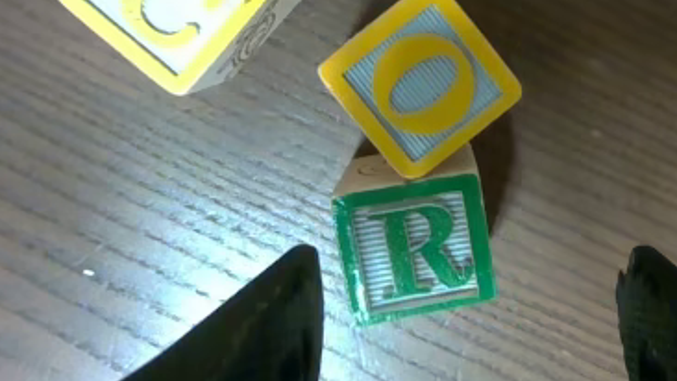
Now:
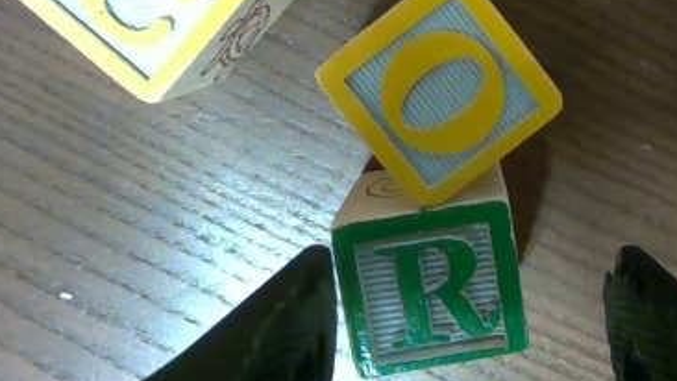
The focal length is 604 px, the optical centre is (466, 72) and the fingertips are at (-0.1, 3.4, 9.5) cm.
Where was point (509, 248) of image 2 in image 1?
[479, 213]
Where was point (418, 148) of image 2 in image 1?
[403, 130]
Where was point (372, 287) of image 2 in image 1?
[365, 249]
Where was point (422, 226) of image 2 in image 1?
[407, 195]
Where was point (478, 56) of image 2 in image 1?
[452, 54]
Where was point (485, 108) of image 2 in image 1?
[458, 96]
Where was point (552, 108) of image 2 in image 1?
[513, 96]
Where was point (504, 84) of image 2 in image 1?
[473, 77]
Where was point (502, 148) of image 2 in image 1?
[472, 130]
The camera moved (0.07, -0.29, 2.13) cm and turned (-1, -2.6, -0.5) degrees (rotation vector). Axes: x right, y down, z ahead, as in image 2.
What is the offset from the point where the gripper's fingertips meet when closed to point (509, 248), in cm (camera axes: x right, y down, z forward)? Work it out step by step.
Match in image 1: (479, 213)
Lens distortion: small
Without the rotation = (479, 213) rotated by (1, 2.6, 0.5) degrees = (505, 202)
Disparity in y = 202 - 248 = -46 px
Pixels from centre = 202 - 72 = 130 px
Depth = (focal length * move down - pixels from centre * move ahead) / disparity = (604 * (-0.29) - 130 * 2.13) / (-46) = (-175.16 - 276.9) / (-46) = -452.06 / (-46) = 9.8 cm
Right of the camera = (x - centre x) * depth / focal length = (509 - 466) * 9.8 / 604 = 0.7 cm
Down from the camera = (y - centre y) * depth / focal length = (248 - 72) * 9.8 / 604 = 2.9 cm
From the fingertips = (right, down, depth) - fingertips = (0.7, 2.9, 9.8) - (-0.1, 3.4, 9.5) = (0.8, -0.5, 0.3) cm
Would closing now pinch that exact spot? yes
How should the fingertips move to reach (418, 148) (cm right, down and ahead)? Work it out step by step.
Match in image 1: (403, 130)
Lens distortion: small
Without the rotation = (403, 130) rotated by (1, 2.6, 0.5) degrees = (430, 119)
Disparity in y = 119 - 148 = -29 px
Pixels from centre = 119 - 72 = 47 px
Depth = (focal length * move down - pixels from centre * move ahead) / disparity = (604 * (-0.29) - 47 * 2.13) / (-29) = (-175.16 - 100.11) / (-29) = -275.27 / (-29) = 9.5 cm
Right of the camera = (x - centre x) * depth / focal length = (418 - 466) * 9.5 / 604 = -0.8 cm
Down from the camera = (y - centre y) * depth / focal length = (148 - 72) * 9.5 / 604 = 1.2 cm
From the fingertips = (right, down, depth) - fingertips = (-0.8, 1.2, 9.5) - (-0.1, 3.4, 9.5) = (-0.7, -2.2, 0.0) cm
Would closing now pinch that exact spot? no
